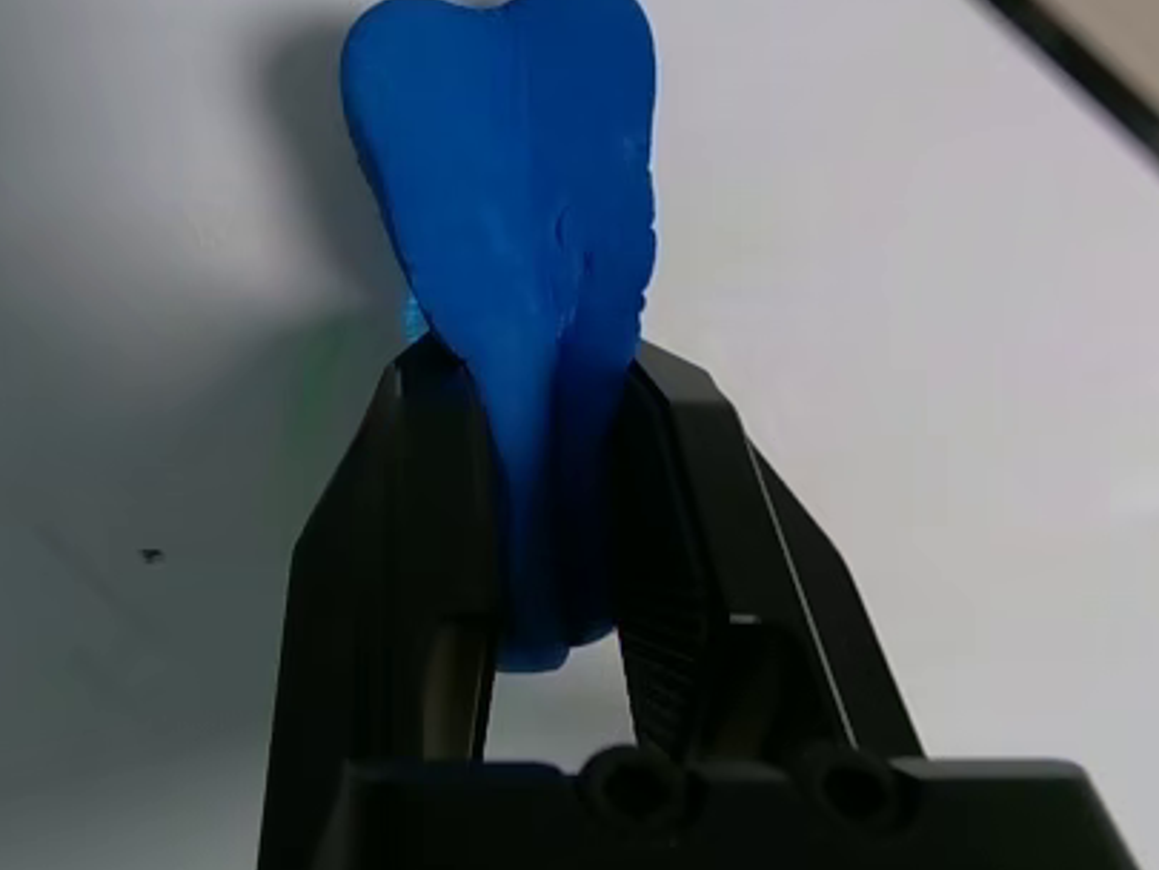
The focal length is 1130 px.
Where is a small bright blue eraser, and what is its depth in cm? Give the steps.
Pixel: (507, 227)
Endpoints: (490, 7), (572, 645)
Apparent size = √((572 - 490)² + (645 - 7)²) = 643 px
Actual size ≈ 6.8 cm
Depth = focal length · actual size / apparent size = 1130 · 6.8 / 643 = 12.0 cm
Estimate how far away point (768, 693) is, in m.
0.087
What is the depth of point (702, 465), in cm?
10.1
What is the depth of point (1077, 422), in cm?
17.5
